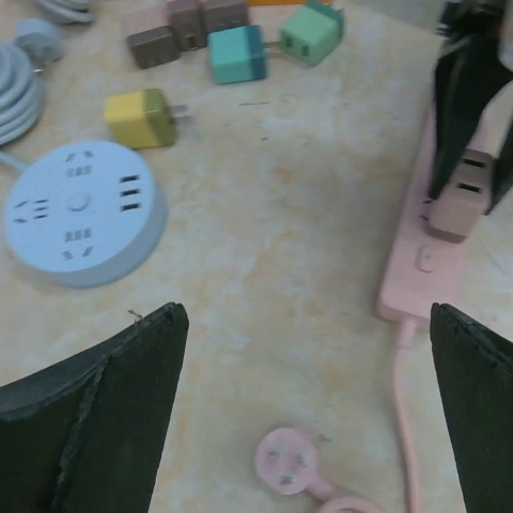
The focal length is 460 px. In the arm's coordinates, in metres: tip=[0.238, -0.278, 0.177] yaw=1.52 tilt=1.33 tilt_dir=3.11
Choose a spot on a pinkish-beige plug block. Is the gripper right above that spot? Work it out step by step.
Pinkish-beige plug block: pixel (461, 203)
Where the gripper would land: (327, 398)
Error right in the picture ≈ 0.079 m
Error up in the picture ≈ 0.092 m
Picture right, in the arm's axes = (cos(yaw), sin(yaw)) = (cos(1.52), sin(1.52)) = (0.051, 0.999)
Picture up, in the arm's axes = (-sin(yaw), cos(yaw)) = (-0.999, 0.051)
Move = error right * picture right + error up * picture up = 0.079 * (0.051, 0.999) + 0.092 * (-0.999, 0.051) = (-0.088, 0.084) m
Goal = tip + move = (0.238, -0.278) + (-0.088, 0.084) = (0.150, -0.194) m
Length of the move = sqrt((-0.088)^2 + 0.084^2) = 0.122 m
Lined up (within 0.02 m)? 0.122 >= 0.02, so no
